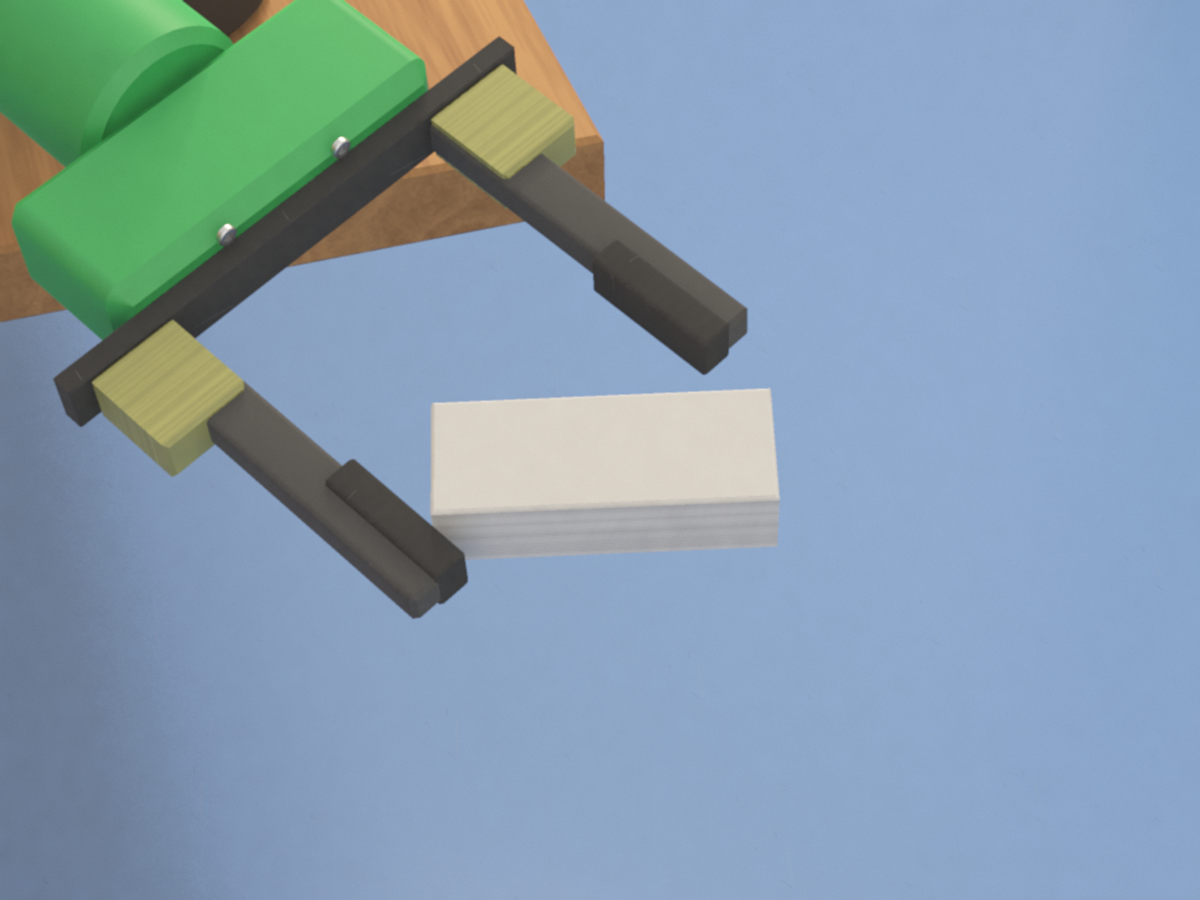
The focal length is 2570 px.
Q: How far does the block near (605, 474) lie from the point of view of this shot?
Options: 11 cm | 53 cm | 5 cm | 25 cm
A: 53 cm
Q: I'd like the distance from the camera to point (780, 593).
Options: 324 cm | 177 cm | 595 cm | 97 cm
A: 177 cm
Q: Need depth of point (642, 542) from the camera.
Options: 54 cm | 200 cm | 129 cm | 83 cm
A: 54 cm
Q: Point (497, 418) or point (1111, 613): which one is farther away from the camera?
Options: point (497, 418) | point (1111, 613)
A: point (1111, 613)
Q: Tell me which of point (476, 58) and point (1122, 257) is more distant from the lens.
Options: point (476, 58) | point (1122, 257)
A: point (1122, 257)
Q: Give the 3D distance separating point (133, 419) and the block near (605, 474).
Options: 5 cm | 10 cm
A: 10 cm
Q: How far away does point (133, 419) sit from the point where this was shot?
Options: 111 cm | 55 cm | 225 cm | 457 cm
A: 55 cm
Q: how far between point (497, 418) and point (642, 542)
Options: 8 cm | 4 cm
A: 4 cm
